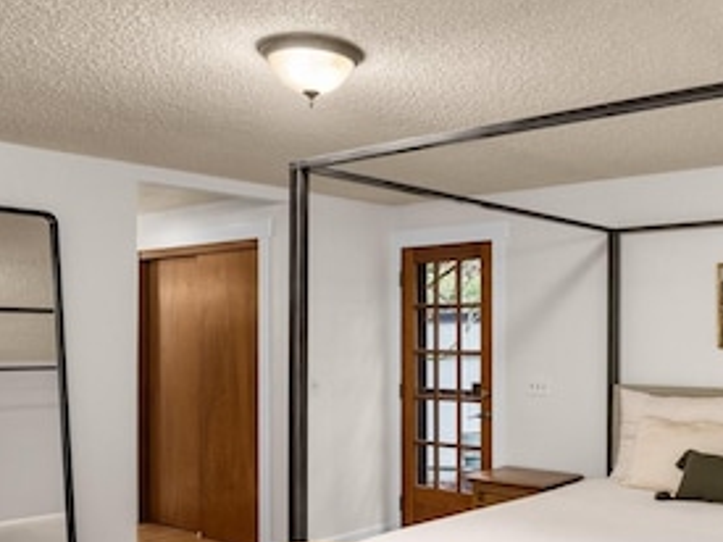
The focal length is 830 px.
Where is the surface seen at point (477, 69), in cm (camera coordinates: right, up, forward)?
(41, 69, 288)

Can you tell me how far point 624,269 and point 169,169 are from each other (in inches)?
99.6

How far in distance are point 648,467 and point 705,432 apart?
0.32 meters

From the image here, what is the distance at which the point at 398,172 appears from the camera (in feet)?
15.2

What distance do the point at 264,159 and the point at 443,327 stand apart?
1.75 metres

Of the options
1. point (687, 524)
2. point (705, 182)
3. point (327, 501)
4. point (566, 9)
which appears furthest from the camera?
point (327, 501)

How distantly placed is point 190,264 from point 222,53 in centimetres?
354

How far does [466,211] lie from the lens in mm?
5403

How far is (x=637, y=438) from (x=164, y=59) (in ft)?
8.61

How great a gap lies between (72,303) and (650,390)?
2.97 meters

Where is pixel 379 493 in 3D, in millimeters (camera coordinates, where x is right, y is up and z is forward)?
(146, -1524, 5664)

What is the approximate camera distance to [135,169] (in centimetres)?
470

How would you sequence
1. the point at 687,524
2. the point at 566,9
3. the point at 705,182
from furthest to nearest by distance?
1. the point at 705,182
2. the point at 687,524
3. the point at 566,9

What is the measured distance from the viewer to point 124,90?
3.32 meters

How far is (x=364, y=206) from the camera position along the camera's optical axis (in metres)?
5.75

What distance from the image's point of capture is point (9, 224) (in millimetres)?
4241

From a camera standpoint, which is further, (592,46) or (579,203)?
(579,203)

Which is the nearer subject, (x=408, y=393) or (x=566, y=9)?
(x=566, y=9)

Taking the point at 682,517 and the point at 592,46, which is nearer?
the point at 592,46

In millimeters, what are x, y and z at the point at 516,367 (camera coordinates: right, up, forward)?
(970, -596, 5028)

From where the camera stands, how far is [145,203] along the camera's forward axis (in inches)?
243

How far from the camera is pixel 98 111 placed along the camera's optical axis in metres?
3.63

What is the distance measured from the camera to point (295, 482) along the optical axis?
287 centimetres
